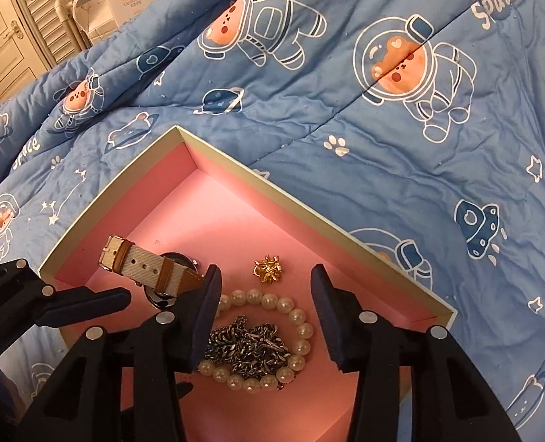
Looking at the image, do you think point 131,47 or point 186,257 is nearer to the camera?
point 186,257

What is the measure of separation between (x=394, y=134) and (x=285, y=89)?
3.89 inches

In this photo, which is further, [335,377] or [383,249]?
[383,249]

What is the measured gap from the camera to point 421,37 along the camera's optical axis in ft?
0.381

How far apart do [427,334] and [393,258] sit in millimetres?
82

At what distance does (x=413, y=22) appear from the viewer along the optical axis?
0.110 m

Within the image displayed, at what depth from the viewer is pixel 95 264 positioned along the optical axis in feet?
0.509

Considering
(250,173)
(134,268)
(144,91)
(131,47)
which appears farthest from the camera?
(144,91)

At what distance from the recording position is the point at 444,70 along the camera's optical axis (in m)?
0.123

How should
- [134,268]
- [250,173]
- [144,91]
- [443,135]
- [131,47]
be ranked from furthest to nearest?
[144,91], [131,47], [443,135], [250,173], [134,268]

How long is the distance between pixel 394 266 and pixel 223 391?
118 millimetres

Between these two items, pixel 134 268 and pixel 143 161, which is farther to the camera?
pixel 143 161

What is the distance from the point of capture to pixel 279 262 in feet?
0.500

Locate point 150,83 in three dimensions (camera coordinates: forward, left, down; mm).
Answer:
(224, 138, -155)

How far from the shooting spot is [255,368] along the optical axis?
0.391ft

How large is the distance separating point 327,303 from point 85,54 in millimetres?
370

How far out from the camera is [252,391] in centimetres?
11.3

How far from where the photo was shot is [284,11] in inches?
5.22

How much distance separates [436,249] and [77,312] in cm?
22.0

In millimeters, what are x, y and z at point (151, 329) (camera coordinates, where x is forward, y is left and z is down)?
(69, 39, 36)

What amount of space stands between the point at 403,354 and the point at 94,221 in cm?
18.5

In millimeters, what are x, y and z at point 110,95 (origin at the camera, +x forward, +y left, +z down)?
(210, 183, -140)

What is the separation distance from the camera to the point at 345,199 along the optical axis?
0.166 m
